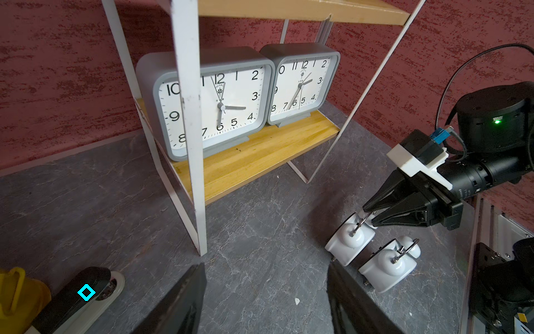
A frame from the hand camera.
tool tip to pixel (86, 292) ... 256 mm
